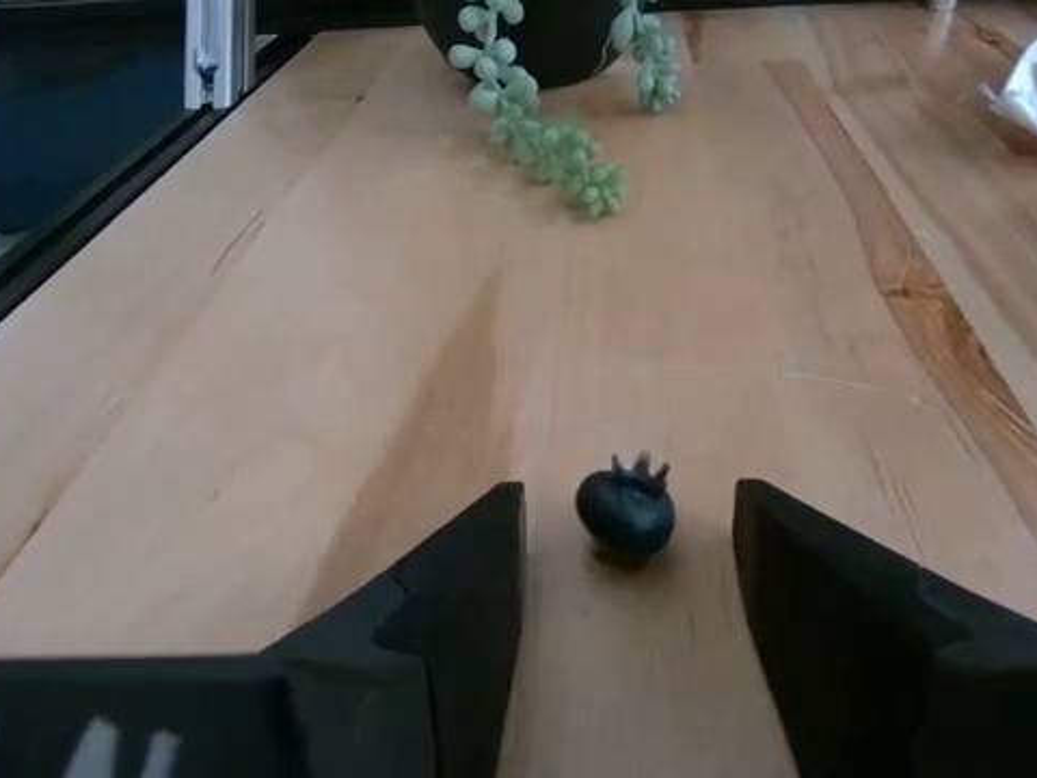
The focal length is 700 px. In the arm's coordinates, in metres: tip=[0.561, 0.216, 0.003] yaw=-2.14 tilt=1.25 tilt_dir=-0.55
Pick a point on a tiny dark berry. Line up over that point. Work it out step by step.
Tiny dark berry: at (623, 515)
Going straight down, the gripper lands at: (641, 508)
Gap right in the image ≈ -0.002 m
Gap up in the image ≈ -0.004 m
Image right, in the arm's axes = (cos(yaw), sin(yaw)) = (cos(-2.14), sin(-2.14)) = (-0.539, -0.842)
Image up, in the arm's axes = (-sin(yaw), cos(yaw)) = (0.842, -0.539)
Move = gap right × image right + gap up × image up = -0.002 × (-0.539, -0.842) + (-0.004) × (0.842, -0.539) = (-0.002, 0.004) m
Goal = tip + move = (0.561, 0.216) + (-0.002, 0.004) = (0.559, 0.220) m
Distance to move = √((-0.002)² + 0.004²) = 0.004 m
Lined up already (within 0.02 m)? 0.004 < 0.02, so yes
